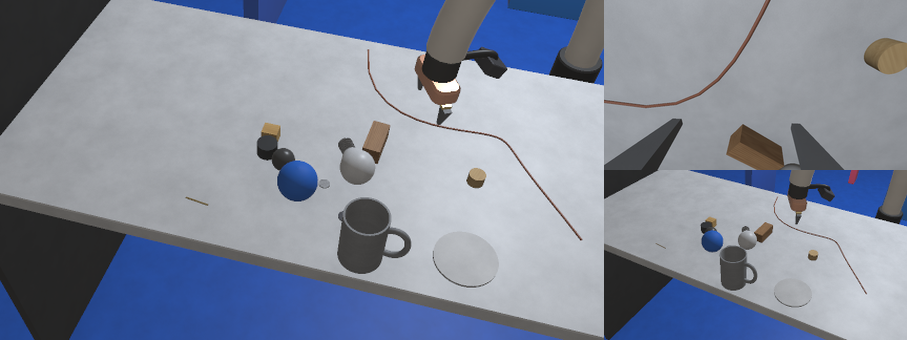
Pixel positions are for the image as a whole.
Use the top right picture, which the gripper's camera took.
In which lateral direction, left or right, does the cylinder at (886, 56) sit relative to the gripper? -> Right.
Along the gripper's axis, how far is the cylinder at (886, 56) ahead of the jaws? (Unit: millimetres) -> 40 mm.
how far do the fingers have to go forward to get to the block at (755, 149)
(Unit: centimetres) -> 3.7 cm.
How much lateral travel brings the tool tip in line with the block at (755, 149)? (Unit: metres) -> Right 0.014 m.
